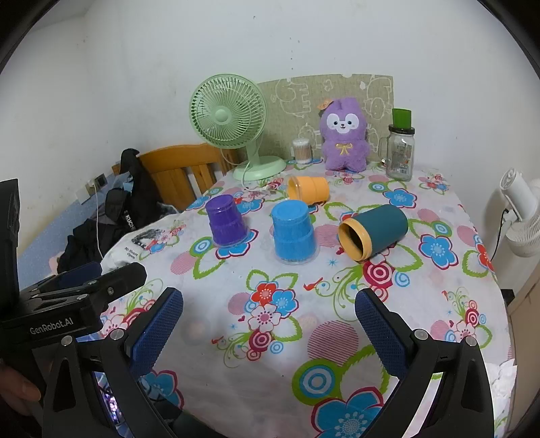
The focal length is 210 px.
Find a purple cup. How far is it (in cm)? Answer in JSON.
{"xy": [225, 221], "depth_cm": 35.5}
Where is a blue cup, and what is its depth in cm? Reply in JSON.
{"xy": [293, 234], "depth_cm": 28.8}
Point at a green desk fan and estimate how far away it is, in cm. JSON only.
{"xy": [233, 121], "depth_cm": 47.2}
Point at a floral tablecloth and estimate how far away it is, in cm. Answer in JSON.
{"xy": [304, 320], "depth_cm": 23.9}
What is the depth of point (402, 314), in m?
0.206
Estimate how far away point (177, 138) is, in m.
0.813
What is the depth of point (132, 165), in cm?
82.5
